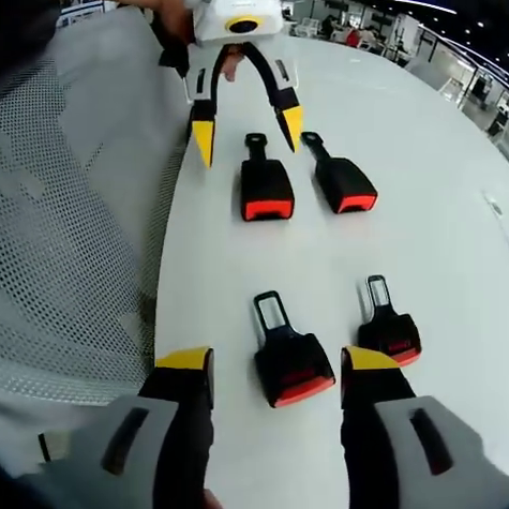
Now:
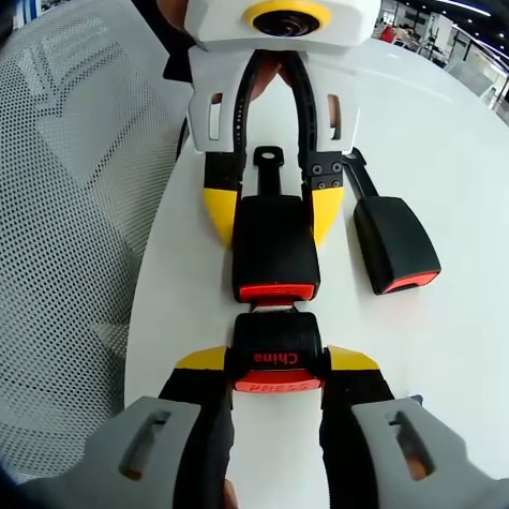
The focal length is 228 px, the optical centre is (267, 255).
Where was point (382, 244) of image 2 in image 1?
[333, 182]
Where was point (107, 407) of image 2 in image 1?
[138, 322]
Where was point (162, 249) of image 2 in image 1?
[185, 198]
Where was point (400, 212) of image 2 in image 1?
[346, 165]
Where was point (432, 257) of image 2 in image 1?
[370, 187]
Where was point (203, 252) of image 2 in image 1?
[216, 197]
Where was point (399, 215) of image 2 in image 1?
[346, 167]
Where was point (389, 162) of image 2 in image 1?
[341, 141]
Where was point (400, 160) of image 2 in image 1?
[350, 139]
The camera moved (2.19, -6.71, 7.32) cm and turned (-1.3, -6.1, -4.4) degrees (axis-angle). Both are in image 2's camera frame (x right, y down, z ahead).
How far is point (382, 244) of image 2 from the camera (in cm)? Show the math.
Match in image 1: (333, 182)
Lens distortion: too large to triangulate
Depth by eye ≈ 13.7 cm
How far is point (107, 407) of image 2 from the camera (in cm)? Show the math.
Match in image 1: (138, 322)
Lens distortion: too large to triangulate
Depth by eye ≈ 10.8 cm
